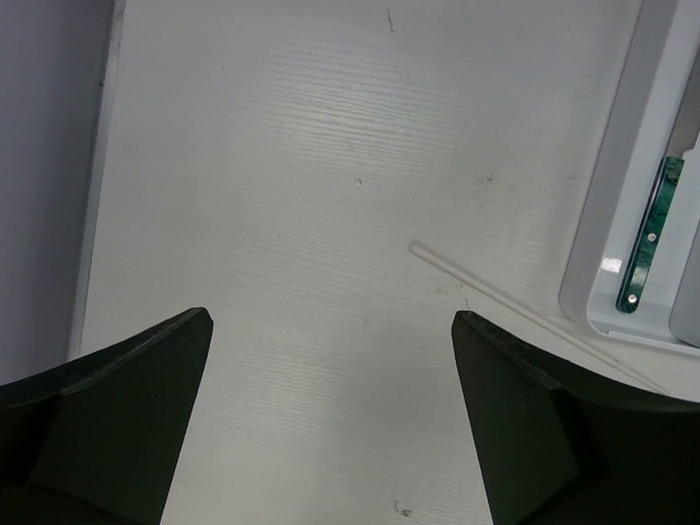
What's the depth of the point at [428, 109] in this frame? 30.8 centimeters or so.
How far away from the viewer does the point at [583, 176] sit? 30.9 centimeters from the camera.
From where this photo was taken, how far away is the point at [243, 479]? About 35.0 centimeters.
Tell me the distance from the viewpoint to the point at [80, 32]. About 31.5 centimeters.
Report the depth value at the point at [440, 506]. Maybe 34.5 centimeters.
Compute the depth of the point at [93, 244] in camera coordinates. Somewhere near 33.3 centimeters.
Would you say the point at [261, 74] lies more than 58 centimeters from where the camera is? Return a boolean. false
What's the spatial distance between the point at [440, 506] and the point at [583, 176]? Estimated: 28.1 centimeters.
